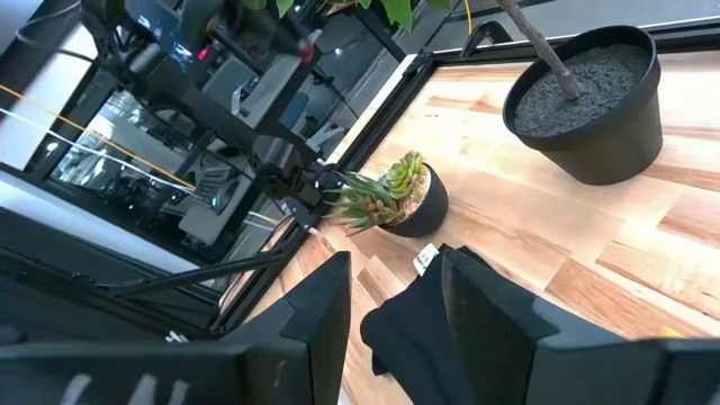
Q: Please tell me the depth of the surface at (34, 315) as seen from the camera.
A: I'd say 1.9 feet.
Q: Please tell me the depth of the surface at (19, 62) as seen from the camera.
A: I'd say 8.6 feet.
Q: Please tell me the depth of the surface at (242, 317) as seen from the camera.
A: I'd say 2.5 feet.
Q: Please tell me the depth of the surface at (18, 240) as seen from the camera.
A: I'd say 8.5 feet.
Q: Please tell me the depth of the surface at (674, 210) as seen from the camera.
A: I'd say 0.9 feet.
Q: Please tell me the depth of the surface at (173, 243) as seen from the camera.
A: I'd say 11.3 feet.
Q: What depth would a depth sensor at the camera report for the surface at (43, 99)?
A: About 9.0 feet from the camera.
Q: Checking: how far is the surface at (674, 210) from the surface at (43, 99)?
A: The distance is about 12.3 feet.
